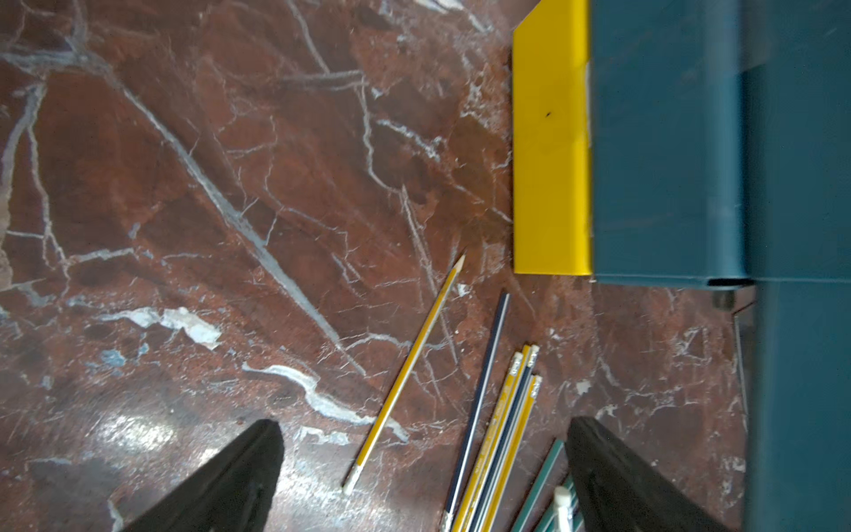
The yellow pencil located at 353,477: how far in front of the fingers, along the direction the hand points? 6.0 cm forward.
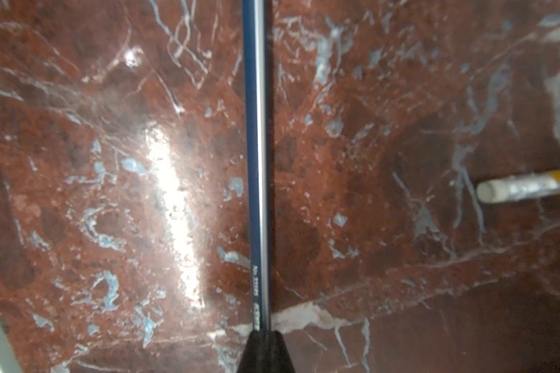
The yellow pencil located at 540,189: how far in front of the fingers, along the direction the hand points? 1.3 cm forward.
